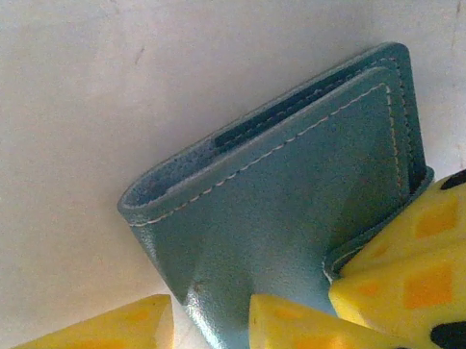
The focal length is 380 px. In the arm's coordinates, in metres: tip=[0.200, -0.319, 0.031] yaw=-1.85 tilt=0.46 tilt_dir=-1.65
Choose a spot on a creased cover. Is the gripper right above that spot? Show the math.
Creased cover: pixel (282, 202)
Spot straight below the gripper: (211, 313)
Offset right in the picture ≈ 0.017 m
Offset up in the picture ≈ 0.028 m
Picture right, in the arm's axes = (cos(yaw), sin(yaw)) = (cos(-1.85), sin(-1.85)) = (-0.276, -0.961)
Picture up, in the arm's axes = (-sin(yaw), cos(yaw)) = (0.961, -0.276)
Move = offset right · picture right + offset up · picture up = 0.017 · (-0.276, -0.961) + 0.028 · (0.961, -0.276) = (0.022, -0.024) m
Target = tip + move = (0.200, -0.319) + (0.022, -0.024) = (0.222, -0.343) m
Length of the move = √(0.022² + (-0.024)²) = 0.033 m
Lined up (within 0.02 m)? 0.033 ≥ 0.02, so no
